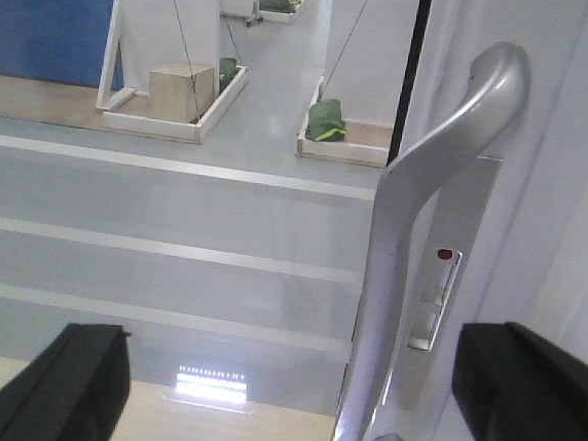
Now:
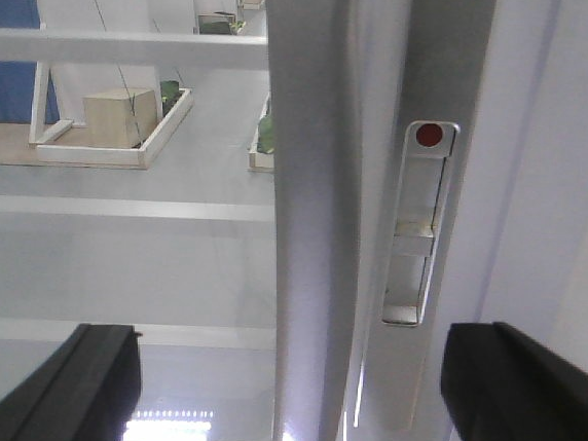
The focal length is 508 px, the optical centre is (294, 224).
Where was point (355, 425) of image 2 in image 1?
[382, 404]
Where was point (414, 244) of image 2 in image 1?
[430, 307]
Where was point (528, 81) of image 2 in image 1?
[502, 236]
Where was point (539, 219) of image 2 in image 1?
[505, 304]
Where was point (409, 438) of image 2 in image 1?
[415, 417]
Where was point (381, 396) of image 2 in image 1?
[401, 389]
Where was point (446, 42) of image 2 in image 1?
[458, 212]
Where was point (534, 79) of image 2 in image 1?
[505, 235]
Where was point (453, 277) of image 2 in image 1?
[452, 328]
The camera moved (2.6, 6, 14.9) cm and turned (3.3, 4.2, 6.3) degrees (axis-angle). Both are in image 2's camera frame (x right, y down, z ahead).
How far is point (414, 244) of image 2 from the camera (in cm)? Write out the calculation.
Match in image 1: (430, 307)
Lens distortion: small
With the camera's turn undone = (430, 307) rotated by (-3.3, -4.2, -6.3) degrees = (402, 322)
Parallax in y = 322 − 244 = 78 px
Pixels from centre = 322 − 224 = 98 px
Depth = (focal length × move down − pixels from centre × move ahead) ÷ parallax = (508 × 6 − 98 × 14.9) ÷ 78 = (3048 − 1460.2) ÷ 78 = 1587.8 ÷ 78 = 20.4 cm
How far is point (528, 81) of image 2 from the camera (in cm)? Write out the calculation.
Match in image 1: (502, 236)
Lens distortion: small
With the camera's turn undone = (502, 236) rotated by (-3.3, -4.2, -6.3) degrees = (462, 244)
Parallax in y = 244 − 81 = 163 px
Pixels from centre = 244 − 224 = 20 px
Depth = (focal length × move down − pixels from centre × move ahead) ÷ parallax = (508 × 6 − 20 × 14.9) ÷ 163 = (3048 − 298) ÷ 163 = 2750 ÷ 163 = 16.9 cm
